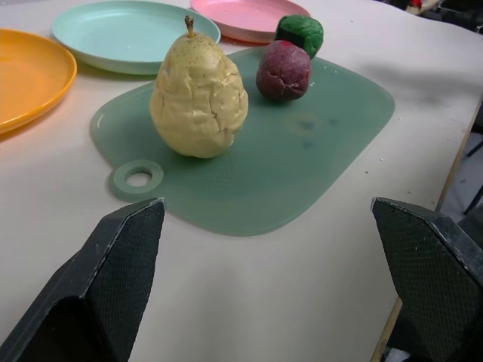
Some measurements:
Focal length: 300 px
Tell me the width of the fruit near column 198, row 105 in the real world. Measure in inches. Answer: 2.5 inches.
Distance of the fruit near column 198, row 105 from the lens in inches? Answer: 7.3 inches.
